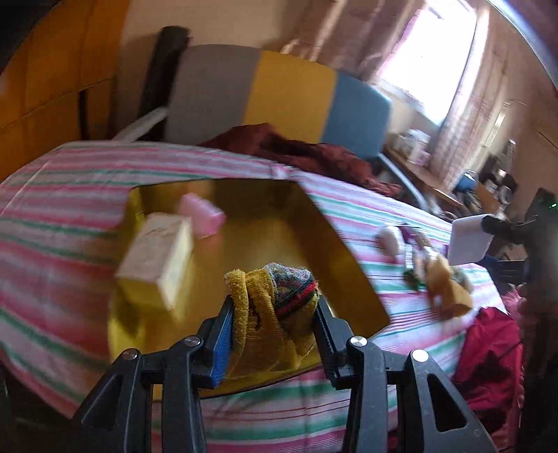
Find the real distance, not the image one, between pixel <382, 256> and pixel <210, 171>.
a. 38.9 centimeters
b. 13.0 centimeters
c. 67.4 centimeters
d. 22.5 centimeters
a
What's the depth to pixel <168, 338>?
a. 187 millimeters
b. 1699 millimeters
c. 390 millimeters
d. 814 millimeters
a
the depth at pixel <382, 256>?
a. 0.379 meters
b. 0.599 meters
a
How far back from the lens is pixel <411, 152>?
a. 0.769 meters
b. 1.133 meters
b
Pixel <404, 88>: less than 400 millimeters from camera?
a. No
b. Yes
a
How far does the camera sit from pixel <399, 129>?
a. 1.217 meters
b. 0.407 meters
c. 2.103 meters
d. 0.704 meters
a
